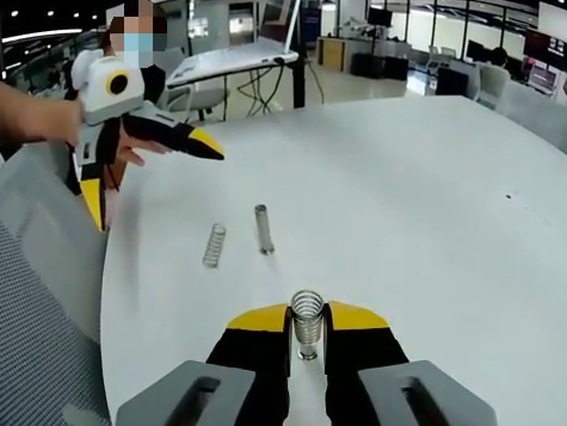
estimated depth of the spring seen at (307, 319) ... 0.120 metres
distance from camera to point (195, 61) ... 0.530 metres
point (208, 162) → the spring seen at (307, 319) length ... 0.356 metres
nearest pick (point (208, 162), point (441, 358)) ... point (441, 358)
point (210, 12) rearward offset from point (198, 88) ... 1.835 metres
less depth (point (204, 281) vs point (376, 38)) ... point (204, 281)
straight-line distance point (210, 12) to point (441, 358) ... 5.948 metres
Distance (point (376, 38), point (204, 281)) ... 5.287 metres
